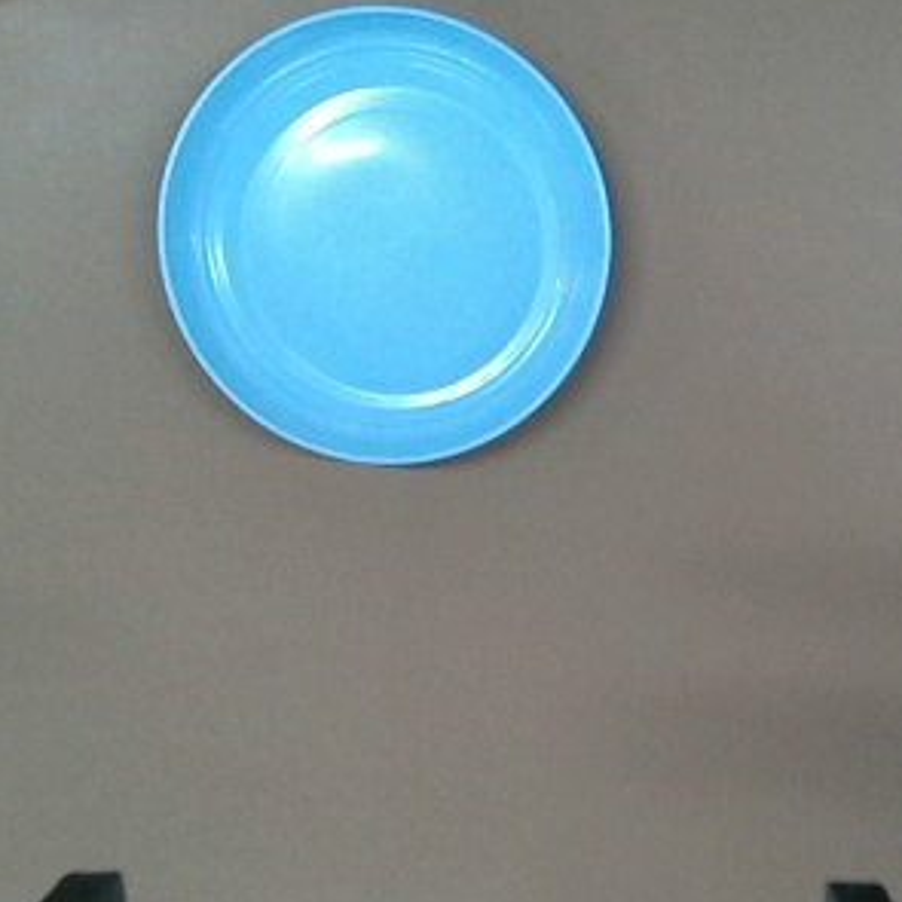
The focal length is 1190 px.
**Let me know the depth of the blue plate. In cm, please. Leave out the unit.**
53.4

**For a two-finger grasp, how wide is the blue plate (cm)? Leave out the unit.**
19.8

